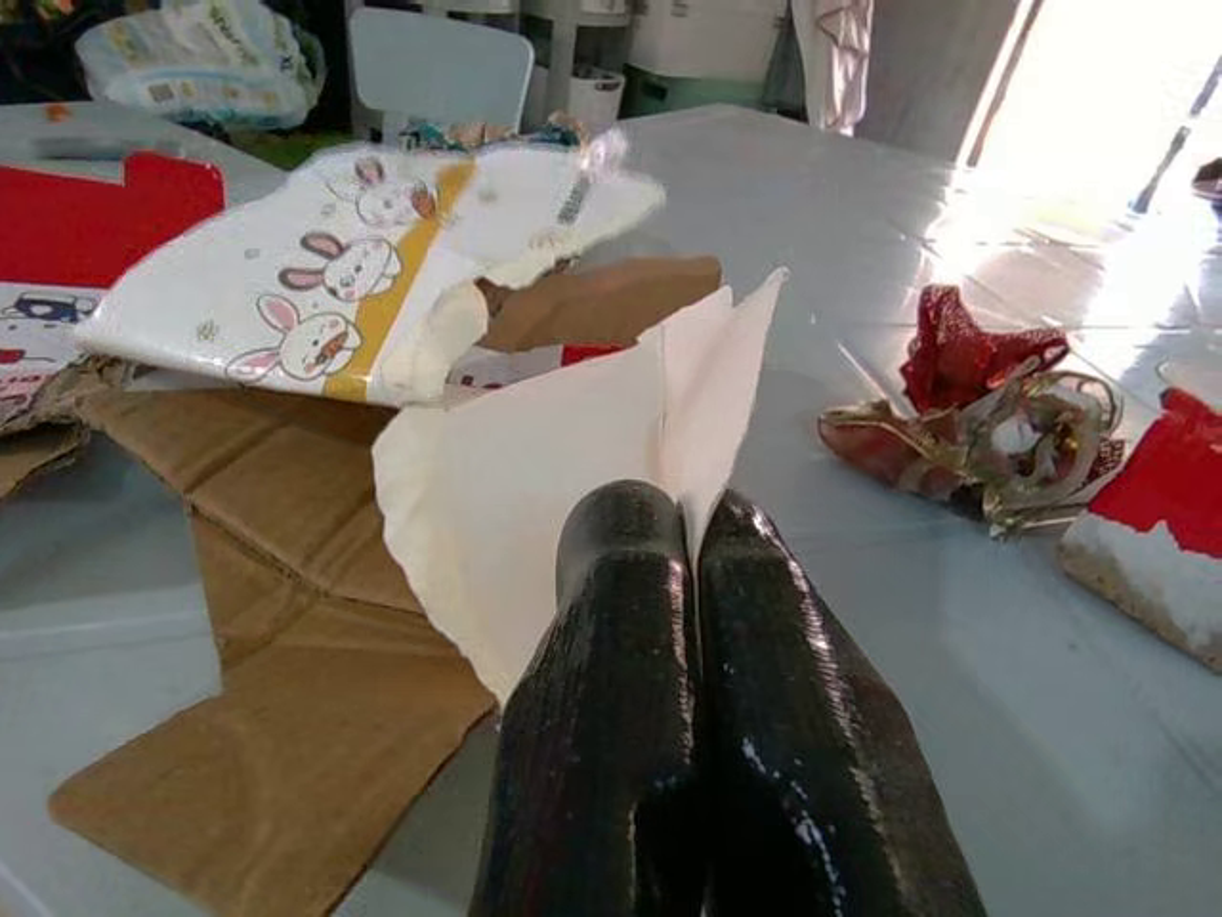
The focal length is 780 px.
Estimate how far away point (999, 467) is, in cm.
18.6
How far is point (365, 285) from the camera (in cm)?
16.3
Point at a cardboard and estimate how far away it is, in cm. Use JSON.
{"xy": [260, 797], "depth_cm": 10.4}
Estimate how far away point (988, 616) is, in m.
0.179
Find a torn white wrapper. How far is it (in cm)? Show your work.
Position in the image: (482, 476)
Opposite edges: (413, 586), (772, 310)
Apparent span = √((772 − 413)² + (586 − 310)²) = 453 px
True span ≈ 7.2 cm
Depth = focal length × true span ÷ apparent span = 780 × 7.2 ÷ 453 = 12.4 cm
